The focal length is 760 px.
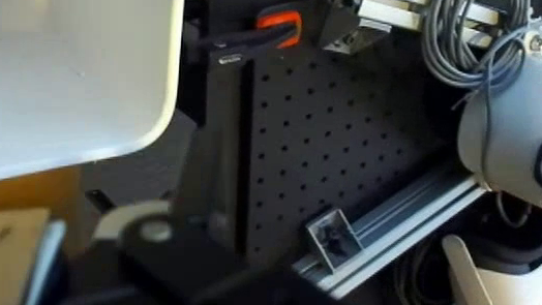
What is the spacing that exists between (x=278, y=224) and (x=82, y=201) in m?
0.190

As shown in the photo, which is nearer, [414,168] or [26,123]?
[26,123]

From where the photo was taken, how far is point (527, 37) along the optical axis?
741 millimetres

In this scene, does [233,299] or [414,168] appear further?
[414,168]

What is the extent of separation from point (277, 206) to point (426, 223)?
0.200 metres

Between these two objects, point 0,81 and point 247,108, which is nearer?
point 0,81

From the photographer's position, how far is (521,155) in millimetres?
744

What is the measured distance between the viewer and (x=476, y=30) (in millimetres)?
719

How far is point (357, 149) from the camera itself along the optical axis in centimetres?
74.9

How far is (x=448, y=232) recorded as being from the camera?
903mm

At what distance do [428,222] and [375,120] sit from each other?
14.8cm

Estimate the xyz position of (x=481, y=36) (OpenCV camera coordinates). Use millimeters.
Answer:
(205, -113, 723)

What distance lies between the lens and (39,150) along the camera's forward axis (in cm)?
38.1

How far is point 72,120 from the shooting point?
410 millimetres

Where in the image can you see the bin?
(82,22)

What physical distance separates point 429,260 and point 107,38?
1.924 ft

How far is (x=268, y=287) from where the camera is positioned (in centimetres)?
9.8

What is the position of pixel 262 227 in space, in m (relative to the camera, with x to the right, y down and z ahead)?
(-0.008, 0.068, 0.709)
